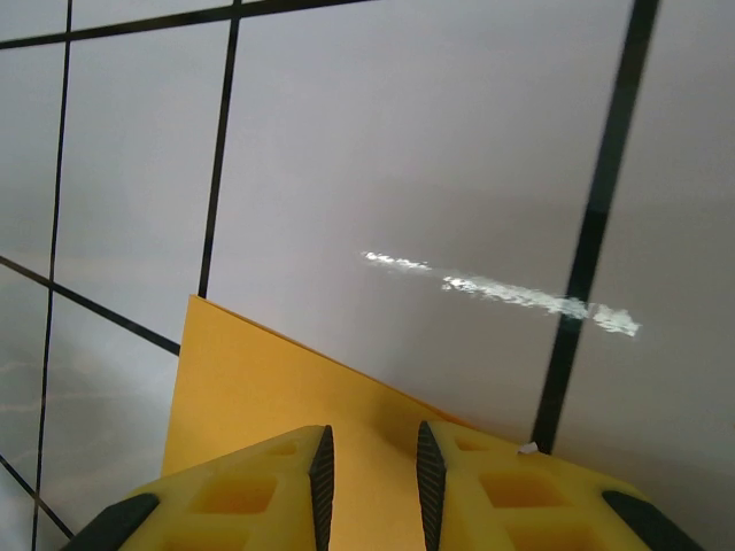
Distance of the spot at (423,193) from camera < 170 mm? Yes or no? Yes
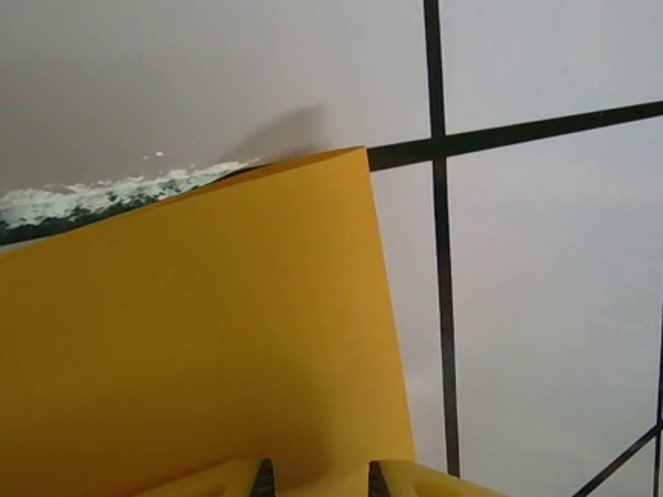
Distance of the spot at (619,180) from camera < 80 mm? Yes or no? No
